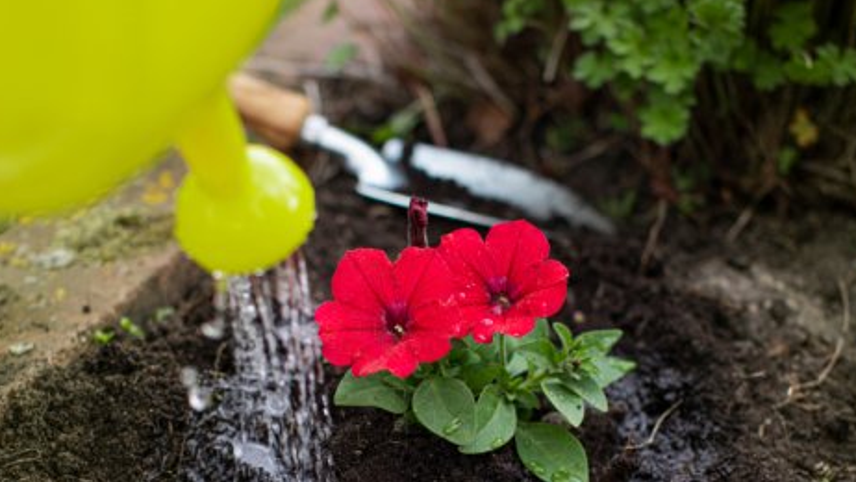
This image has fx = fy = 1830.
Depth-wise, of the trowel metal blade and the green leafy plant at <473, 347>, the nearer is the green leafy plant.
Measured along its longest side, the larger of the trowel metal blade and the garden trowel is the garden trowel.
